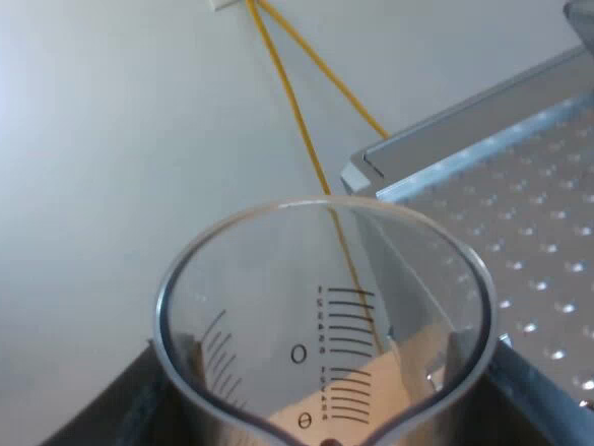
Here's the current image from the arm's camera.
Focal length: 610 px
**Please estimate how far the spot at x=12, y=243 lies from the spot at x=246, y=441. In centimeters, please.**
approximately 106.8 cm

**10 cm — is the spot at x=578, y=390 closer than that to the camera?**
no

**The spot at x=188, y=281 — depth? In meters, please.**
approximately 0.107 m

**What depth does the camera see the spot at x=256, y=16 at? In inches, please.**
approximately 38.3 in

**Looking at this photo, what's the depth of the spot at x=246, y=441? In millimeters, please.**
approximately 78 mm

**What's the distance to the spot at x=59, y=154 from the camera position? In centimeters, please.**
approximately 100.8 cm

